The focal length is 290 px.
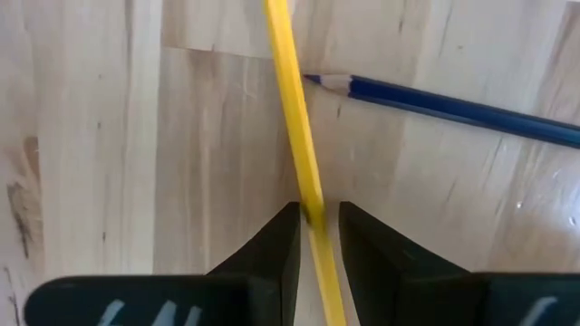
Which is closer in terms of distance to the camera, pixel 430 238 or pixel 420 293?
pixel 420 293

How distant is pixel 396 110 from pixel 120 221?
4.46 inches

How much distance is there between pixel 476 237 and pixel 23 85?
179 millimetres

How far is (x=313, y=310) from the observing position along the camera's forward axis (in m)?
0.121

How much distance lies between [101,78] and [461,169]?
136 mm

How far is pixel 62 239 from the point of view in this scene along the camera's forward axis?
11.6 centimetres

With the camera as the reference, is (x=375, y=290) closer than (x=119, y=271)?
Yes

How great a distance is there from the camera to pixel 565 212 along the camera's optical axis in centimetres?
11.3

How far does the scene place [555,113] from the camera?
0.105 m

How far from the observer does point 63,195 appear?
0.112 meters

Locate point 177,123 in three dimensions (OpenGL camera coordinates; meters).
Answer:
(-0.043, 0.015, -0.107)

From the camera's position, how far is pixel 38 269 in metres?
0.118

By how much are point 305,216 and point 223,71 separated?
61mm

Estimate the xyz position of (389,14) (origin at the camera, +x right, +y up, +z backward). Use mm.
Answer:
(32, 51, -100)

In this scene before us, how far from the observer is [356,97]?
4.08 inches

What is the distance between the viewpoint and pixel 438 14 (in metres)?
0.099

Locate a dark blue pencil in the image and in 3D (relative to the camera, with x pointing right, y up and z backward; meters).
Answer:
[453, 108], at (0.056, 0.020, -0.103)

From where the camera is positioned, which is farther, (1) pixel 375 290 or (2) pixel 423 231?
(2) pixel 423 231
